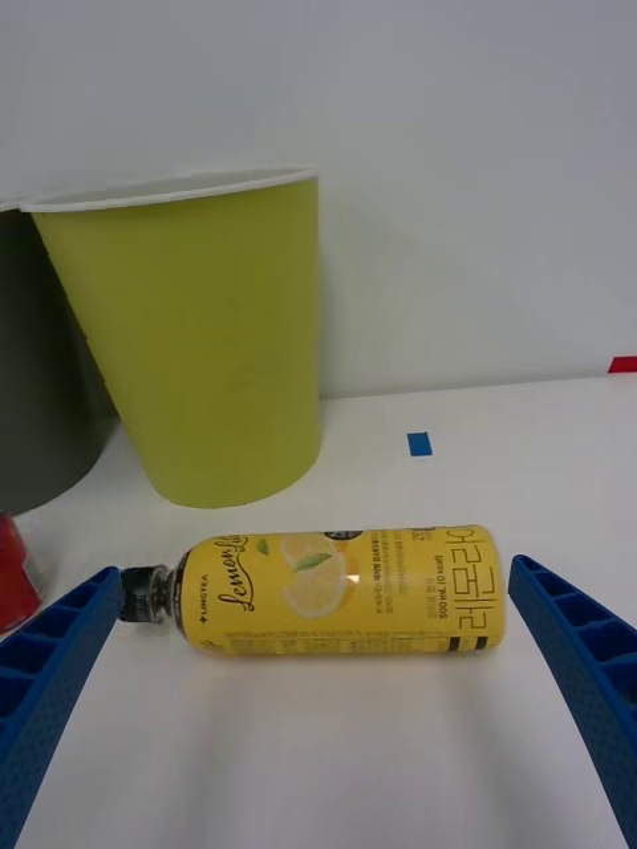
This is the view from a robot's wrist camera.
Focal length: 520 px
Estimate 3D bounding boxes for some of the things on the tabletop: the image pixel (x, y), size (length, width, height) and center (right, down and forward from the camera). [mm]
- yellow plastic bottle: [414, 589]; [195, 43, 64]; [-8, 98, 277] mm

